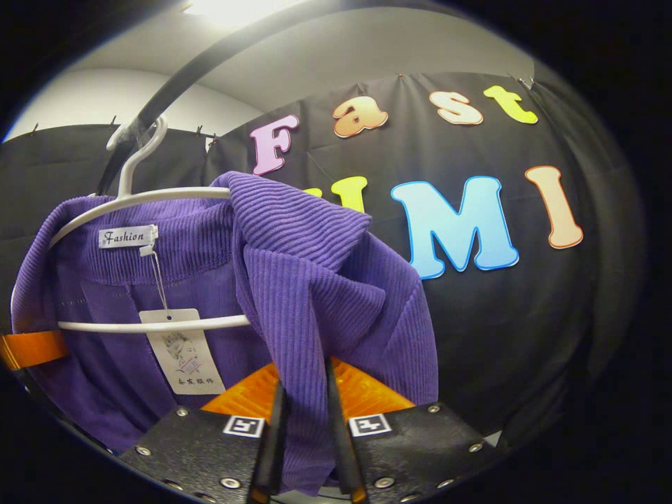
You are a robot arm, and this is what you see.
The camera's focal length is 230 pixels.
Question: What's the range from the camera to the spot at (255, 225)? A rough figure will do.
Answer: 12cm

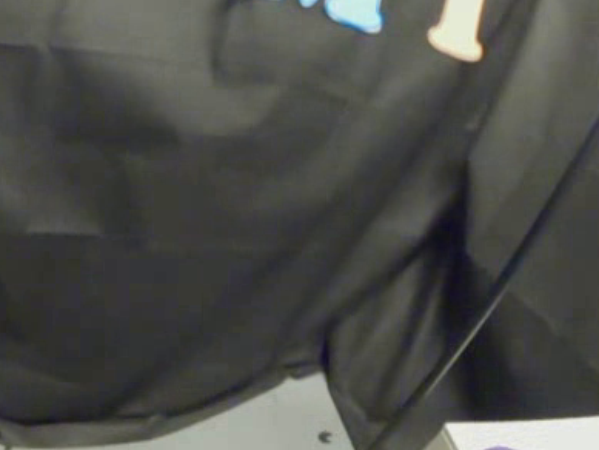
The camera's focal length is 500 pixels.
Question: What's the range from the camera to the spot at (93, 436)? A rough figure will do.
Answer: 98cm

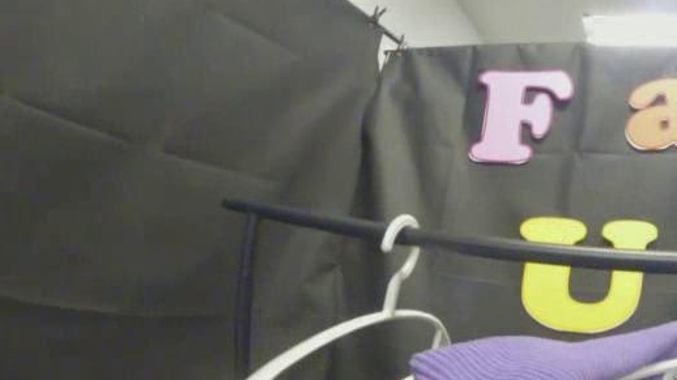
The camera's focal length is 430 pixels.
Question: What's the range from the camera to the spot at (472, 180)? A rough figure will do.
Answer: 107cm

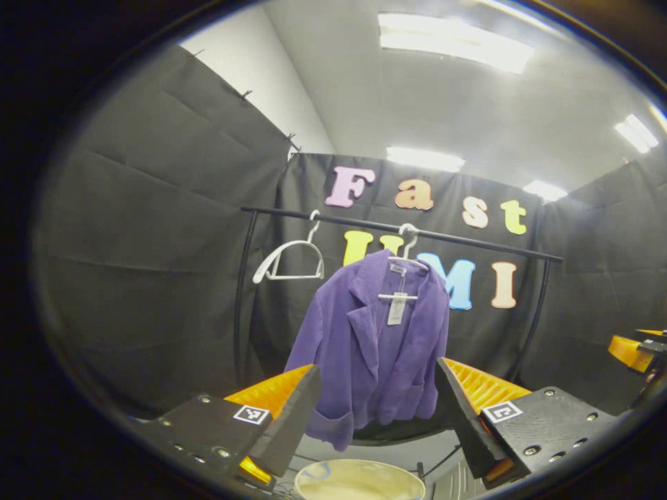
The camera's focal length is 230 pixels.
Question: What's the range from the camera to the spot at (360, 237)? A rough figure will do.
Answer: 127cm

